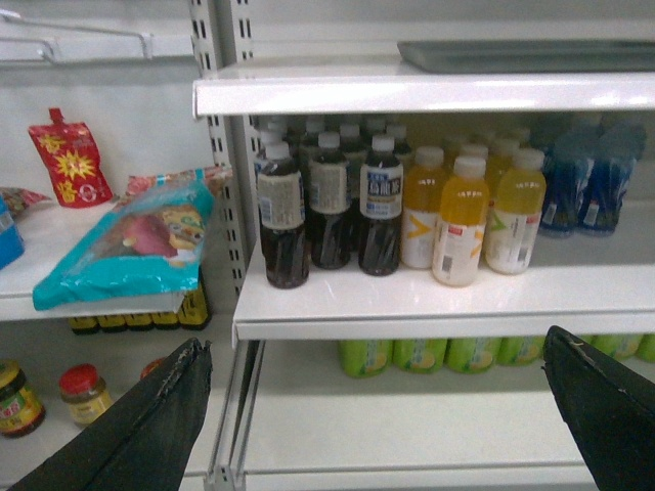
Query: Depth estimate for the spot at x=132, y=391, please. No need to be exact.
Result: 8 centimetres.
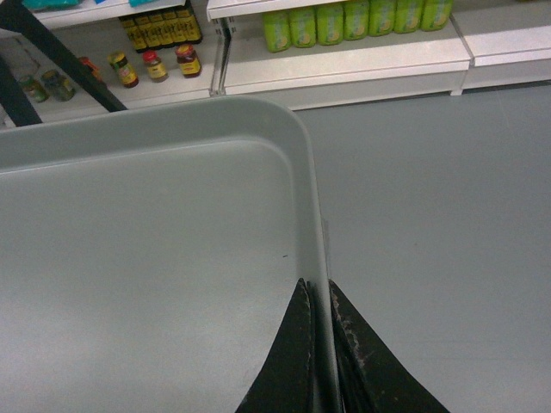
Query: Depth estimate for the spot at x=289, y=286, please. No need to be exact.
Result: 11 centimetres.
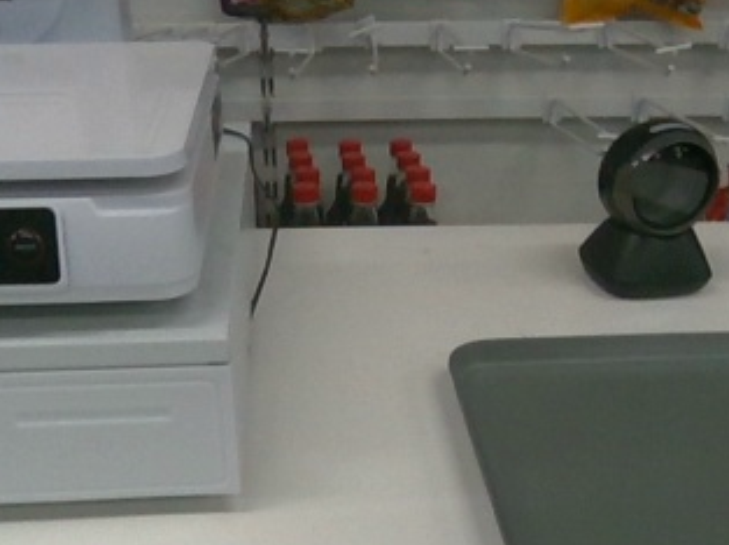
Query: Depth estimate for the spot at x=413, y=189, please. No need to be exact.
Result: 113 centimetres.
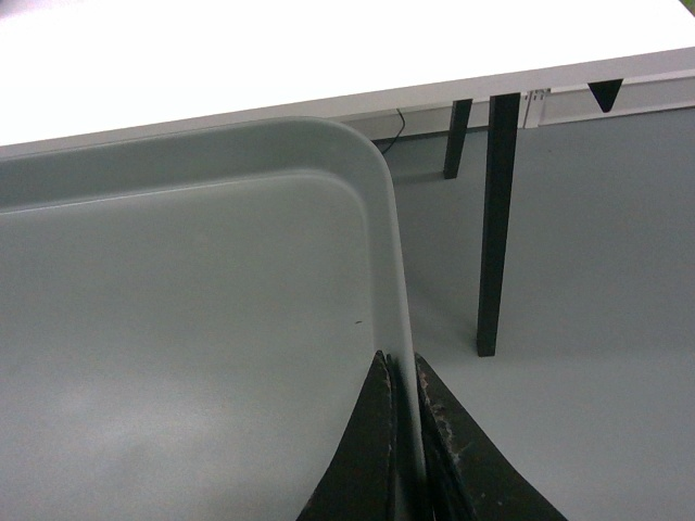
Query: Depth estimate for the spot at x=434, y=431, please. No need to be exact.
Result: 7 centimetres.
